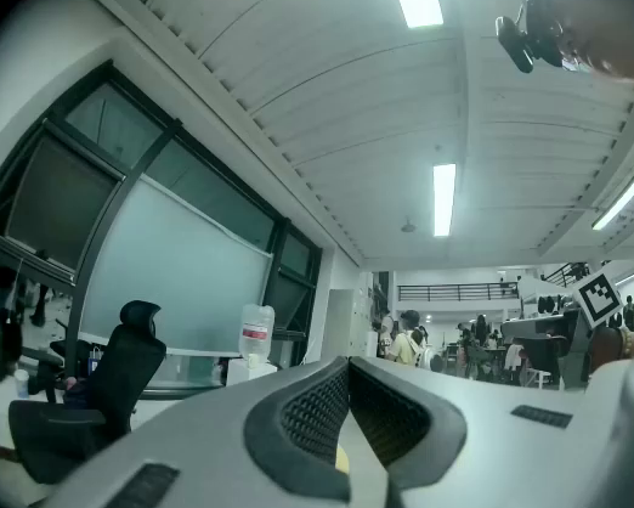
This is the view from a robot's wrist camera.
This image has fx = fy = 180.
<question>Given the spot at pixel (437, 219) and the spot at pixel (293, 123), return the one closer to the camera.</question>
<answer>The closer one is the spot at pixel (293, 123).</answer>
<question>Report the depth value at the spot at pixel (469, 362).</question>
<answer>Close to 296 centimeters.</answer>
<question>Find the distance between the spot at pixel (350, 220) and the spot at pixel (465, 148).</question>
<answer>Estimated: 182 centimeters.</answer>
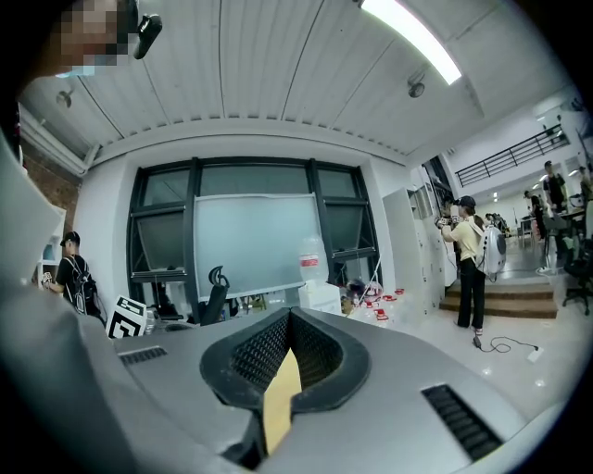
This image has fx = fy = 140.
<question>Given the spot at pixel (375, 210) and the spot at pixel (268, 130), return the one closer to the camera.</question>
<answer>The closer one is the spot at pixel (268, 130).</answer>
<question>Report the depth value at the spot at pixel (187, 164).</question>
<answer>Close to 147 centimeters.</answer>
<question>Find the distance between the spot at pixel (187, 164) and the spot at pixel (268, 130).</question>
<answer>Estimated: 115 centimeters.</answer>
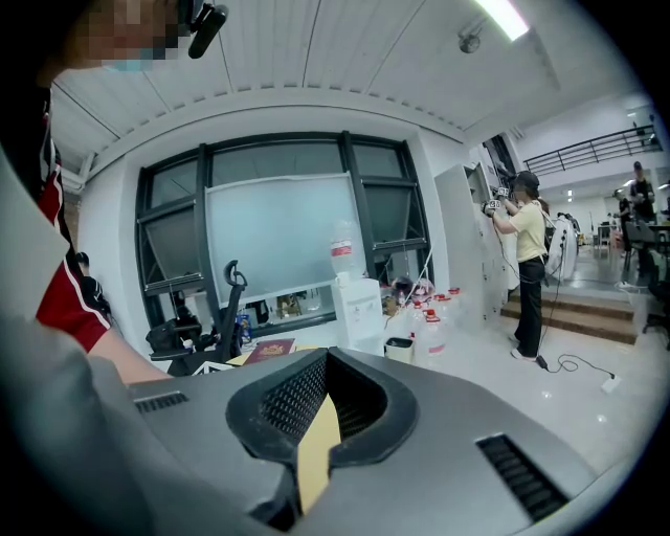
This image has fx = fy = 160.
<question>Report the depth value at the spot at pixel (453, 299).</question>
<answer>Close to 136 centimeters.</answer>
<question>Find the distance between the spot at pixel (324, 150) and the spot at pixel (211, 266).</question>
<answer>Estimated: 181 centimeters.</answer>
